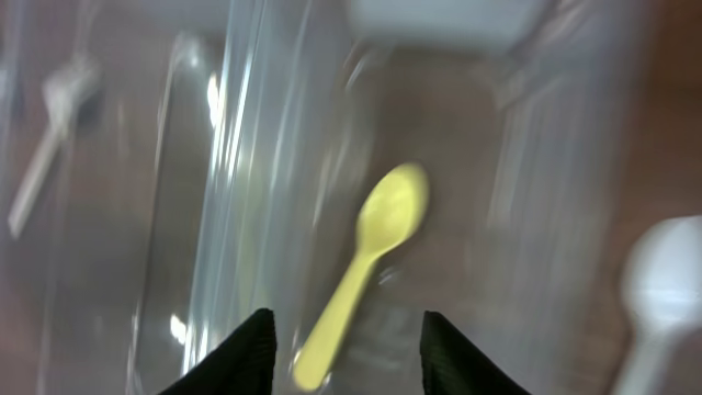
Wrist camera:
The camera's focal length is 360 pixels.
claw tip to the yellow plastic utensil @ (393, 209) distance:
5 inches
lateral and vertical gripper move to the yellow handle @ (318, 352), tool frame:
left 1 inch, down 5 inches
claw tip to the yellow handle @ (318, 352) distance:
6 inches
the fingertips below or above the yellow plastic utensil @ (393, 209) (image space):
below
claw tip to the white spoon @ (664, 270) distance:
8 inches
